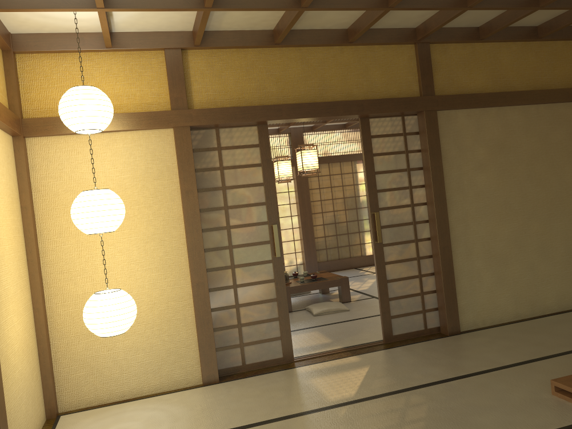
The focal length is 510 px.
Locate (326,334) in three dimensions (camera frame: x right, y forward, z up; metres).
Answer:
(0.44, 5.54, -1.31)

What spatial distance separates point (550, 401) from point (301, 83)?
3210 mm

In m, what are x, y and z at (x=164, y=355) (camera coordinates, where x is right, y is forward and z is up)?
(-1.03, 4.32, -1.20)

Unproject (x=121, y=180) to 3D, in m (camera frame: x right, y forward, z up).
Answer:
(-1.38, 4.25, 0.29)

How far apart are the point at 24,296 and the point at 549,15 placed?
212 inches

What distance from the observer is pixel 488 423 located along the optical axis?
307 cm

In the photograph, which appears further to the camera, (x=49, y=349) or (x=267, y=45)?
(x=267, y=45)

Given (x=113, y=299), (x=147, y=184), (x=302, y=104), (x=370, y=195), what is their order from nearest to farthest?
(x=113, y=299), (x=147, y=184), (x=302, y=104), (x=370, y=195)

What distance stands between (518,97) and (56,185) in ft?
14.8

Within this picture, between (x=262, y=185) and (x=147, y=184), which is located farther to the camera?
(x=262, y=185)

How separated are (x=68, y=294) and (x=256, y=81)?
2420mm

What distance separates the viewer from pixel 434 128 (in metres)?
4.99

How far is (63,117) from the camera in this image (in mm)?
3429

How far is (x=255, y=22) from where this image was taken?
14.2 ft

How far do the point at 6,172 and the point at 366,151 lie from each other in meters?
3.12

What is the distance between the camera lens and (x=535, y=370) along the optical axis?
151 inches

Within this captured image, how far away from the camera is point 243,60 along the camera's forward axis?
454cm

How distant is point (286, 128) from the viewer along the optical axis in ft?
31.7

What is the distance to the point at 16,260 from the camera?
3.66 meters

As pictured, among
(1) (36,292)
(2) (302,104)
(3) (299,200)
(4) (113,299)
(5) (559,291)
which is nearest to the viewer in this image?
(4) (113,299)

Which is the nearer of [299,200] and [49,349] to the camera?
[49,349]

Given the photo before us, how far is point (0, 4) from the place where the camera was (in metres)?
3.23

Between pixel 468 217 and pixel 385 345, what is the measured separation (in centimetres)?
154
